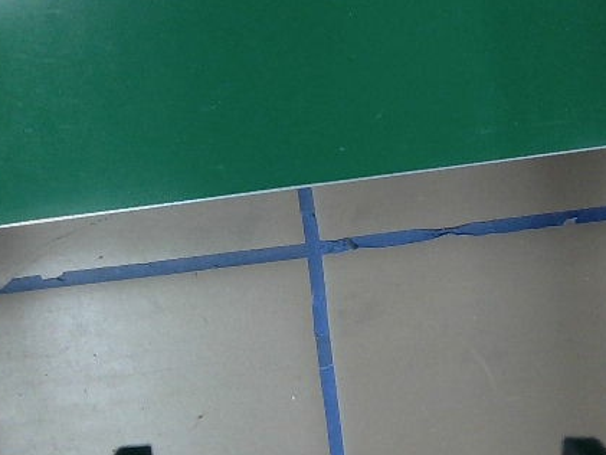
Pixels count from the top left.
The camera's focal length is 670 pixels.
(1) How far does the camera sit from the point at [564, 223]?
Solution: Approx. 0.464 metres
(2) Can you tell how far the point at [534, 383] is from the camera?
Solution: Approx. 0.478 metres
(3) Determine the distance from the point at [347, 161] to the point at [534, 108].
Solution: Approx. 0.111 metres
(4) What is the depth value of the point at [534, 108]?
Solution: Approx. 0.382 metres
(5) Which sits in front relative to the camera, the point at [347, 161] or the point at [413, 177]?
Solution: The point at [347, 161]
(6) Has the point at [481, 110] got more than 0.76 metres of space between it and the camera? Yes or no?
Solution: No
